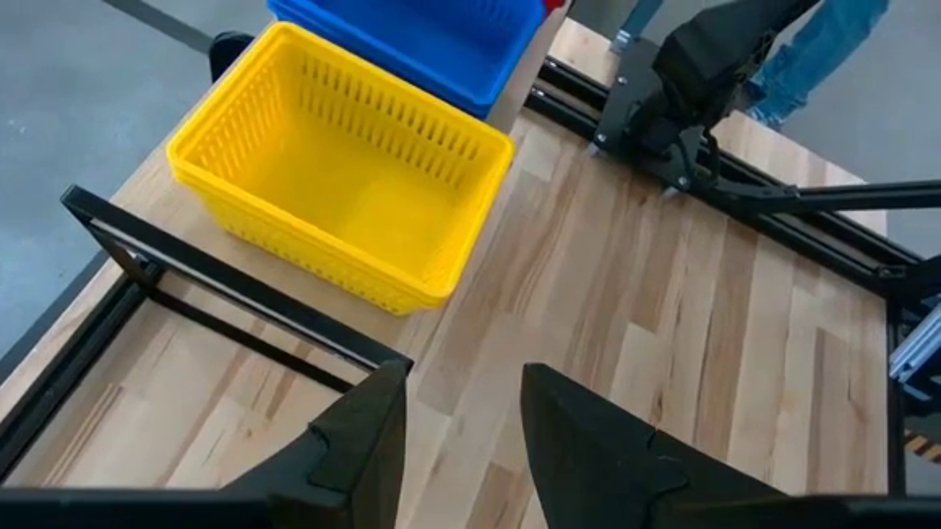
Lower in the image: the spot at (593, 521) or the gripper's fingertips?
In the image, the spot at (593, 521) appears lower than the gripper's fingertips.
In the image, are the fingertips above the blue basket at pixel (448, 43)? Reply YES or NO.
NO.
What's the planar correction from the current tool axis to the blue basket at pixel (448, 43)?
Go 0.006m to the right and 0.102m up.
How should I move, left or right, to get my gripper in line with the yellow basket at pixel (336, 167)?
Confirmed: left.
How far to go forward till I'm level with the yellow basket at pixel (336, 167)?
Close to 0.255m.
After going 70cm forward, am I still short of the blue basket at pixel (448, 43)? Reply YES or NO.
NO
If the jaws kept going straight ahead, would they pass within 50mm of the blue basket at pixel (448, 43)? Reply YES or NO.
NO
